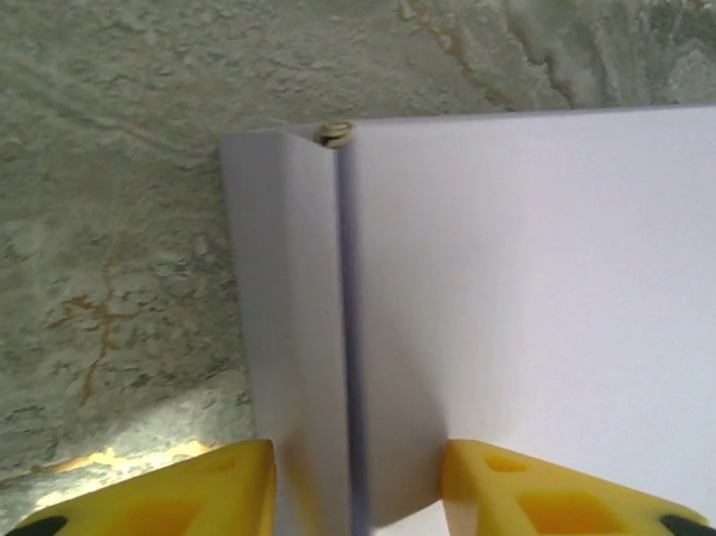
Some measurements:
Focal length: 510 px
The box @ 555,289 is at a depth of 100 millimetres.
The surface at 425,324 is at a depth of 84 millimetres.
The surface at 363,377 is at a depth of 80 millimetres.
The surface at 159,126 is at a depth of 92 millimetres.
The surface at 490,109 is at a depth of 133 millimetres.
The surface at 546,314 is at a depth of 100 millimetres.
